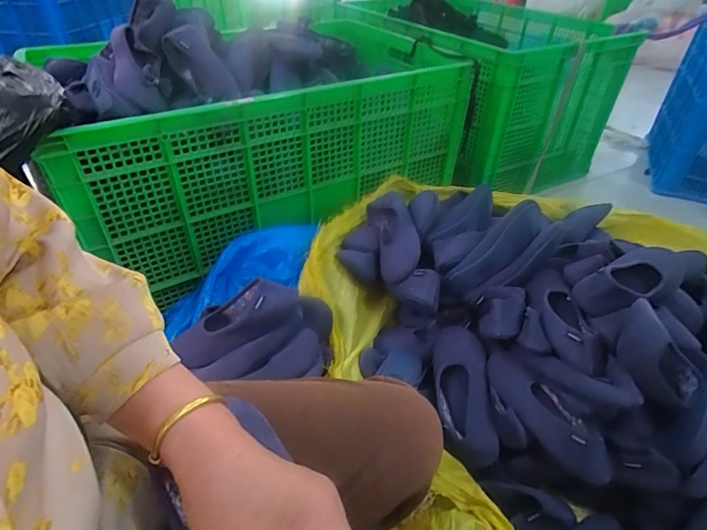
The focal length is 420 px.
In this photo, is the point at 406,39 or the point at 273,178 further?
the point at 406,39

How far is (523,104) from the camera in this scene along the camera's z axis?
1411mm

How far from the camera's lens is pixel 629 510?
0.701 m

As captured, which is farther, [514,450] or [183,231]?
[183,231]

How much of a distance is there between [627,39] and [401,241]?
124.7 centimetres

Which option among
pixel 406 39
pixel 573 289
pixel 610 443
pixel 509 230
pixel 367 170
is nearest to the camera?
pixel 610 443

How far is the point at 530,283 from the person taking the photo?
86.6 centimetres

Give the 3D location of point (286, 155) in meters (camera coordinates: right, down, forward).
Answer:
(-0.156, -0.255, 0.978)

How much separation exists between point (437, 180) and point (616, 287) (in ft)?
2.180

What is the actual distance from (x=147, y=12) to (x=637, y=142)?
7.070 feet

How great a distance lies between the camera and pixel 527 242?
90.6 centimetres

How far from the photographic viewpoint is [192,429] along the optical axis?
9.67 inches

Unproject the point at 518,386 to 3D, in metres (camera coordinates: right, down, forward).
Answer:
(0.298, 0.219, 0.758)

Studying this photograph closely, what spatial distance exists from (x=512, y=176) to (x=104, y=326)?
150.4cm

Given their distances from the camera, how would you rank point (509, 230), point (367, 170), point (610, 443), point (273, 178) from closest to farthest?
point (610, 443), point (509, 230), point (273, 178), point (367, 170)

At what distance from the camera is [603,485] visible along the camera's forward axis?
665 millimetres

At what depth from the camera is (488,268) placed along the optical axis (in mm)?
908

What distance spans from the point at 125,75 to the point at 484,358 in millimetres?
924

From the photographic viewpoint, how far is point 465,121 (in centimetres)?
125.8

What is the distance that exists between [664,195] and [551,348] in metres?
1.346

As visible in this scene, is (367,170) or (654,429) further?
(367,170)

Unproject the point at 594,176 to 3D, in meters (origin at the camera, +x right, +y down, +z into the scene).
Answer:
(1.087, -0.401, 1.900)

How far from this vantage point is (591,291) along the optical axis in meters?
0.765
